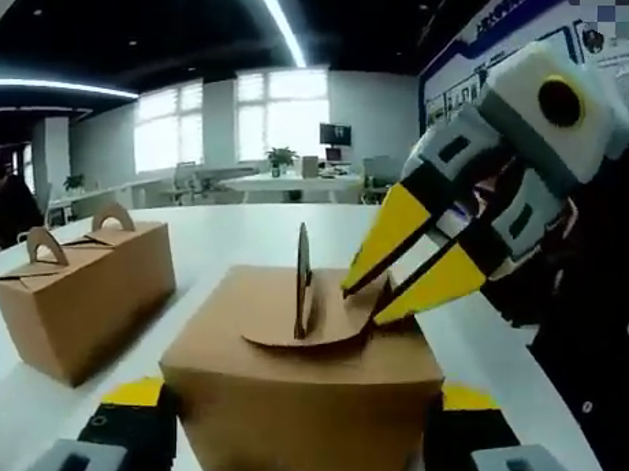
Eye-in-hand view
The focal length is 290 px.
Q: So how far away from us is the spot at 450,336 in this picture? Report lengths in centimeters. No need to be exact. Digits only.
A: 23
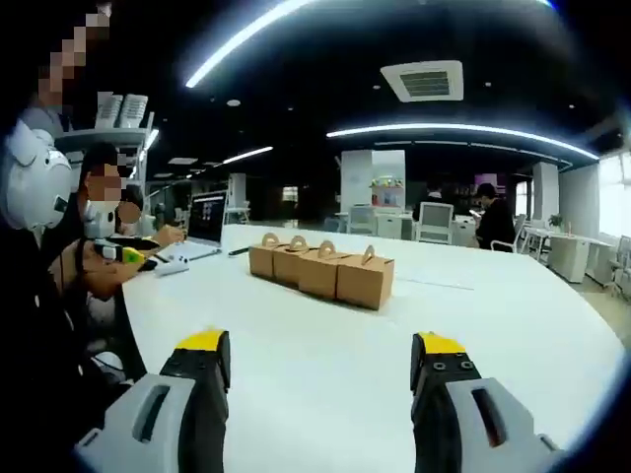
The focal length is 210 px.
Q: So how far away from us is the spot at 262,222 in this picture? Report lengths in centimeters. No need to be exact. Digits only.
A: 513
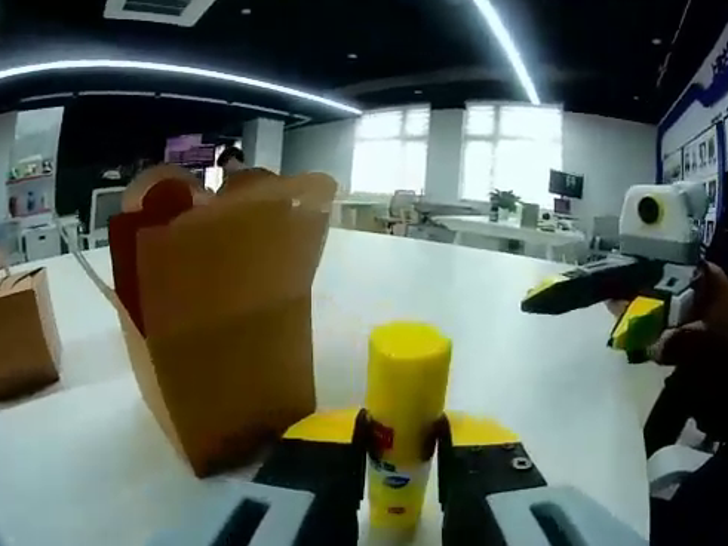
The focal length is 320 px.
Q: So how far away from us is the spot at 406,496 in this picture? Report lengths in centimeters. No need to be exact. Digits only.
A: 10
